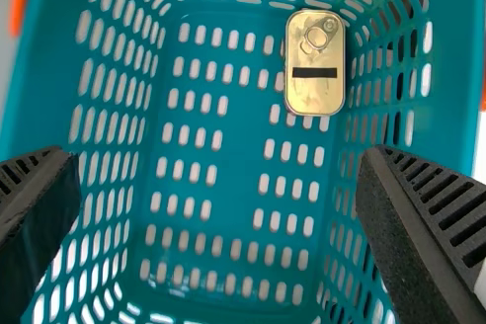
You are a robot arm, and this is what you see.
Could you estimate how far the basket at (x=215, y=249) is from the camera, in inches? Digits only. 14.1
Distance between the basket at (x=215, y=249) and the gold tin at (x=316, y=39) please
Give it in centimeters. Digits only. 21.5
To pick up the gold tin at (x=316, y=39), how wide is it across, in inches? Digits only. 2.1
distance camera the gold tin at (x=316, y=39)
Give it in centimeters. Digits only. 34.8
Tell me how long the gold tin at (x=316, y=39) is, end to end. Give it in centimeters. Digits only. 9.5
